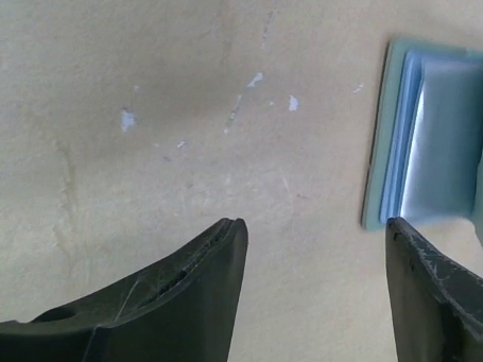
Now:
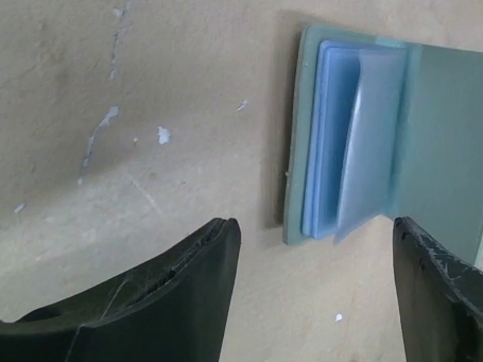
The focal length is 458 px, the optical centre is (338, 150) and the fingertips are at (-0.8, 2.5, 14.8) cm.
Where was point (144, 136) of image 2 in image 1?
[279, 101]
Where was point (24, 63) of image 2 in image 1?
[204, 27]
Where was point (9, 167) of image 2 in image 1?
[180, 109]
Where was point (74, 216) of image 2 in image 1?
[217, 159]
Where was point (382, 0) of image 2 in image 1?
out of view
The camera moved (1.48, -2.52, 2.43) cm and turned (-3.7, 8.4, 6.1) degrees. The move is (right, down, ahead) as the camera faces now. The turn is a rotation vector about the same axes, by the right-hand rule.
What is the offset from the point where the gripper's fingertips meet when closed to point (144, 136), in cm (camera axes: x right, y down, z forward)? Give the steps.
Same point in image 1: (279, 101)
Lens distortion: small
Corrected for the turn = (279, 101) rotated by (3.7, -8.4, -6.1) degrees = (201, 79)
Shift in x = 201 − 144 = 57 px
Pixels from centre = 201 − 338 = -137 px
Depth = (focal length × move right − pixels from centre × move ahead) / shift = (458 × 1.48 − (-137) × 2.43) / 57 = (677.84 − (-332.91)) / 57 = 1010.75 / 57 = 17.7 cm
Right of the camera = (x − centre x) × depth / focal length = (144 − 338) × 17.7 / 458 = -7.5 cm
Down from the camera = (y − centre y) × depth / focal length = (136 − 150) × 17.7 / 458 = -0.5 cm
Offset = (right, down, depth) − fingertips = (-7.5, -0.5, 17.7) − (-0.8, 2.5, 14.8) = (-6.7, -3.0, 2.9) cm
Between the fingers? no
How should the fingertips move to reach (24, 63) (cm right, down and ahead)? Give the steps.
Same point in image 1: (204, 27)
Lens distortion: small
Corrected for the turn = (204, 27) rotated by (3.7, -8.4, -6.1) degrees = (109, 6)
Shift in x = 109 − 24 = 85 px
Pixels from centre = 109 − 338 = -229 px
Depth = (focal length × move right − pixels from centre × move ahead) / shift = (458 × 1.48 − (-229) × 2.43) / 85 = (677.84 − (-556.47)) / 85 = 1234.31 / 85 = 14.5 cm
Right of the camera ≈ -10.1 cm
Down from the camera ≈ -2.8 cm
Offset = (right, down, depth) − fingertips = (-10.1, -2.8, 14.5) − (-0.8, 2.5, 14.8) = (-9.3, -5.3, -0.3) cm
Between the fingers? no
